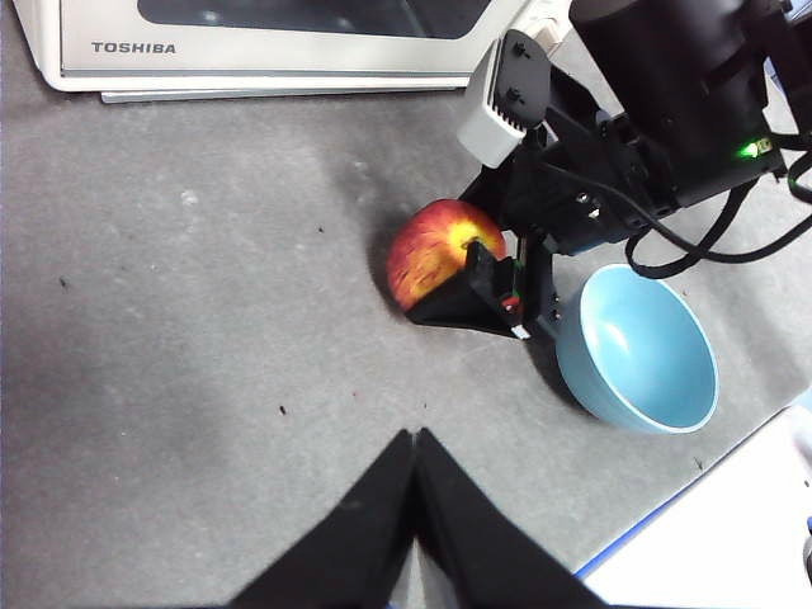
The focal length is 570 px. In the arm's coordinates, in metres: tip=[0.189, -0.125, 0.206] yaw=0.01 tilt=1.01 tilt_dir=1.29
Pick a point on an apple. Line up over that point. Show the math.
Apple: pixel (429, 248)
Spot straight below the gripper: (246, 579)
Error right in the image ≈ 0.064 m
Error up in the image ≈ 0.168 m
Image right, in the arm's axes = (cos(yaw), sin(yaw)) = (cos(0.01), sin(0.01)) = (1.000, 0.010)
Image up, in the arm's axes = (-sin(yaw), cos(yaw)) = (-0.010, 1.000)
Move = error right × image right + error up × image up = 0.064 × (1.000, 0.010) + 0.168 × (-0.010, 1.000) = (0.062, 0.169) m
Target = tip + move = (0.189, -0.125) + (0.062, 0.169) = (0.251, 0.044) m
Length of the move = √(0.062² + 0.169²) = 0.180 m
Already lined up (within 0.02 m)? 0.180 ≥ 0.02, so no
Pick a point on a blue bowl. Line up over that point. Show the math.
Blue bowl: pixel (632, 349)
Spot straight below the gripper: (246, 579)
Error right in the image ≈ 0.262 m
Error up in the image ≈ 0.175 m
Image right, in the arm's axes = (cos(yaw), sin(yaw)) = (cos(0.01), sin(0.01)) = (1.000, 0.010)
Image up, in the arm's axes = (-sin(yaw), cos(yaw)) = (-0.010, 1.000)
Move = error right × image right + error up × image up = 0.262 × (1.000, 0.010) + 0.175 × (-0.010, 1.000) = (0.260, 0.178) m
Target = tip + move = (0.189, -0.125) + (0.260, 0.178) = (0.449, 0.053) m
Length of the move = √(0.260² + 0.178²) = 0.315 m
Already lined up (within 0.02 m)? 0.315 ≥ 0.02, so no
